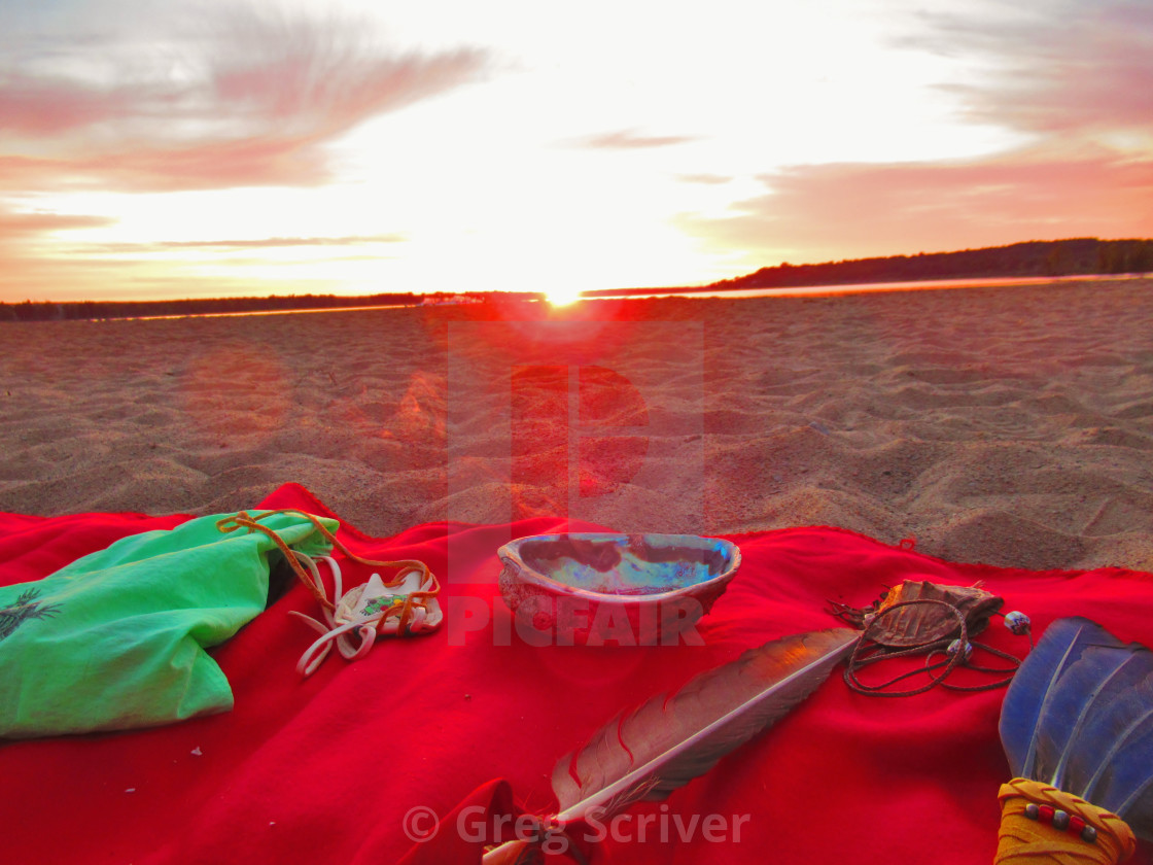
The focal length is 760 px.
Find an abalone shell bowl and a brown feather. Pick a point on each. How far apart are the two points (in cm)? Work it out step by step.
Abalone shell bowl: pixel (615, 586), depth ≈ 48.6 cm
Brown feather: pixel (693, 726), depth ≈ 36.5 cm
Gap across the image ≈ 5.3 cm
Depth gap = 48.6 − 36.5 = 12.1 cm
Straight-line distance = √(gap across the image² + depth gap²) = √(5.3² + 12.1²) = 13.2 cm
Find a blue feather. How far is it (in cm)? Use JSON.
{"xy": [1038, 690], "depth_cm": 36.4}
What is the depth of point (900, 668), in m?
0.43
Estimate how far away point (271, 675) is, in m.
0.44
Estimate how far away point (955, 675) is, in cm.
41.6
